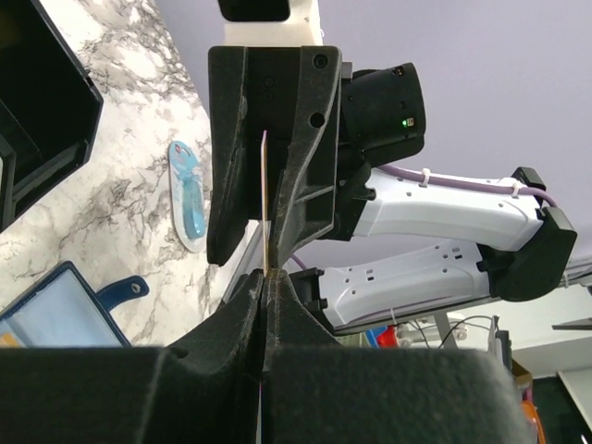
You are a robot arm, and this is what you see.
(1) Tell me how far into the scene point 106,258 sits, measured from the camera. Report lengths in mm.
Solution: It's 382 millimetres away.
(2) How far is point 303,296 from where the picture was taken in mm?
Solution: That's 512 millimetres.
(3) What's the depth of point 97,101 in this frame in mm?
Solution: Roughly 318 millimetres.
